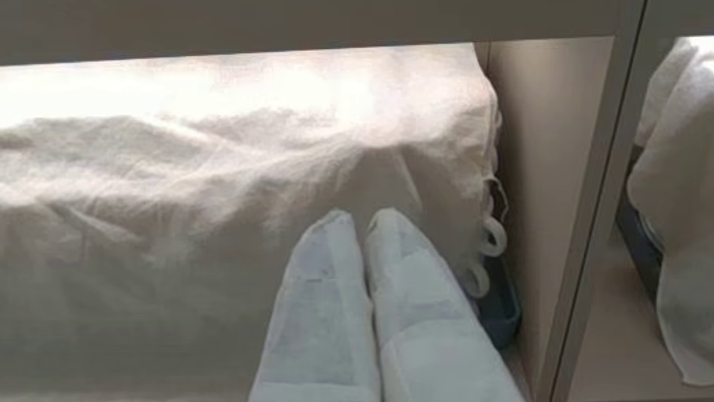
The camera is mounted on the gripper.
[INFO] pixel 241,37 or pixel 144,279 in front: pixel 241,37
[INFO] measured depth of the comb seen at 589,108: not in frame
